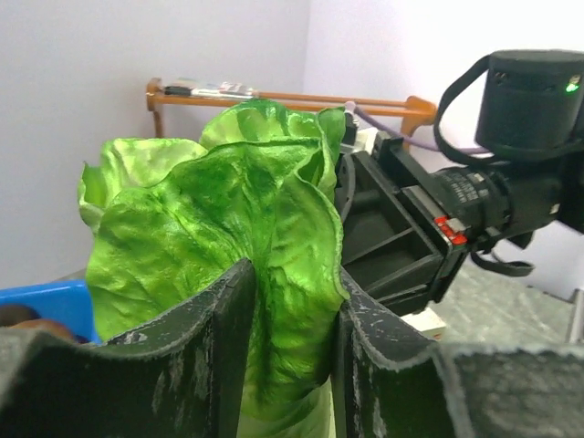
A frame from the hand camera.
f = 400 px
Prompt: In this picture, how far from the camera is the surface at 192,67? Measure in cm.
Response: 73.4 cm.

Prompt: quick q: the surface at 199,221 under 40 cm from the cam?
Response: Yep.

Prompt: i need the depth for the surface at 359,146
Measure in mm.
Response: 304 mm.

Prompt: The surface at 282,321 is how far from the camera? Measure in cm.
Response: 11.9 cm.

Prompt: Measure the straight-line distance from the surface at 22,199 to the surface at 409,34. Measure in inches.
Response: 29.7 in.

